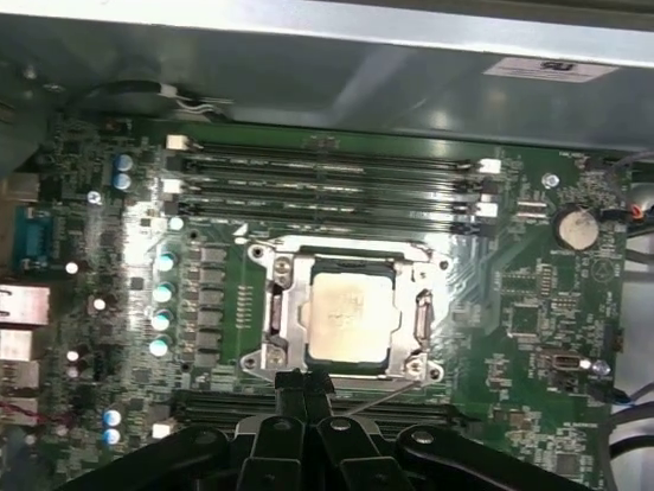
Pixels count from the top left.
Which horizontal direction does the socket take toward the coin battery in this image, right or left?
right
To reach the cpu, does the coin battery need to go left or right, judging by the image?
left
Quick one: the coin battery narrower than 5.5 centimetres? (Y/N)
Y
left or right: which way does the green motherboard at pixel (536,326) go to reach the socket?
left
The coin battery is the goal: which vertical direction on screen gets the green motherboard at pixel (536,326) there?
up
